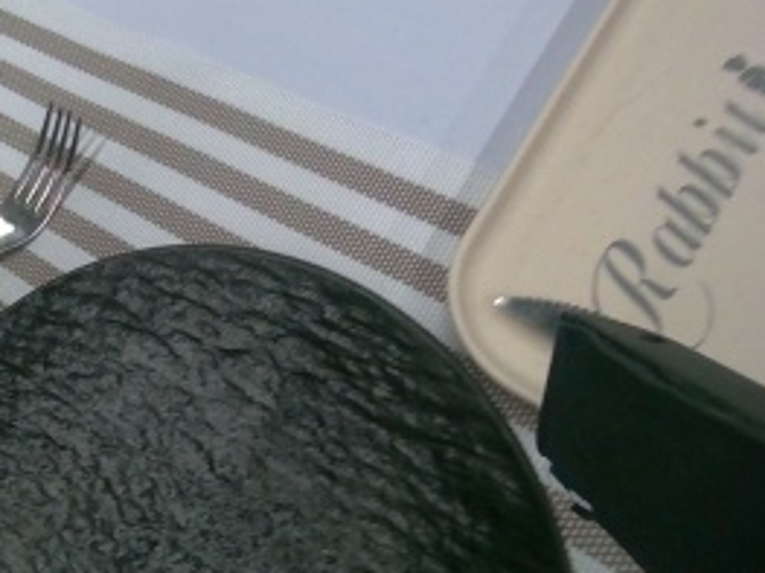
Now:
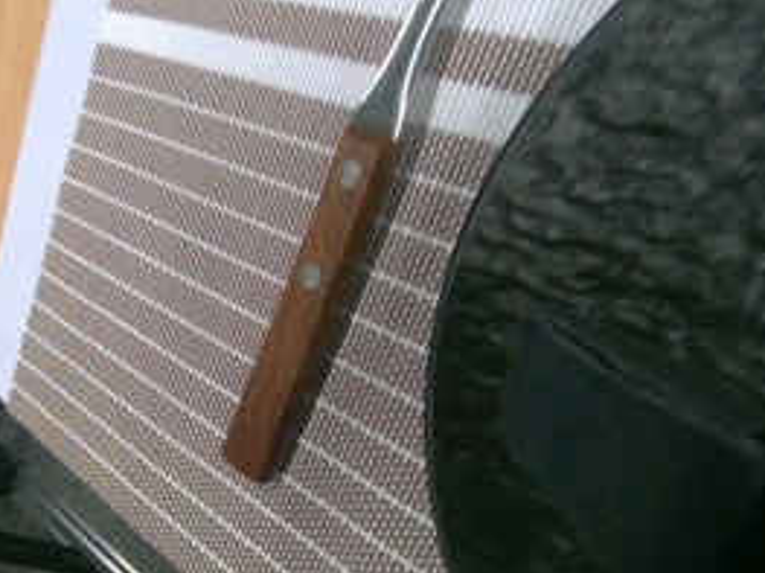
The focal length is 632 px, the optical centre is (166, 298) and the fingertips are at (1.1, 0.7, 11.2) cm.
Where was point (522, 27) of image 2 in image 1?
[5, 296]
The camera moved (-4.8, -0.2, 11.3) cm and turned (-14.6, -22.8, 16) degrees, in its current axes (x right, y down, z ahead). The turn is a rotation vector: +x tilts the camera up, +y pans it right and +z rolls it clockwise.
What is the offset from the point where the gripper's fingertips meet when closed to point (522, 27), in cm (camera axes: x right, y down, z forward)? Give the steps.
Same point in image 1: (5, 296)
Lens distortion: small
With the camera's turn undone = (5, 296) rotated by (14.6, 22.8, -16) degrees = (240, 143)
Disparity in x = 240 − 522 = -282 px
Pixels from centre = 240 − 166 = 74 px
Depth = (focal length × move right − pixels from centre × move ahead) / disparity = (632 × (-4.8) − 74 × 11.3) / (-282) = (-3033.6 − 836.2) / (-282) = -3869.8 / (-282) = 13.7 cm
Right of the camera = (x − centre x) × depth / focal length = (522 − 166) × 13.7 / 632 = 7.7 cm
Down from the camera = (y − centre y) × depth / focal length = (27 − 298) × 13.7 / 632 = -5.9 cm
Offset = (right, down, depth) − fingertips = (7.7, -5.9, 13.7) − (1.1, 0.7, 11.2) = (6.6, -6.6, 2.5) cm
Between the fingers? no
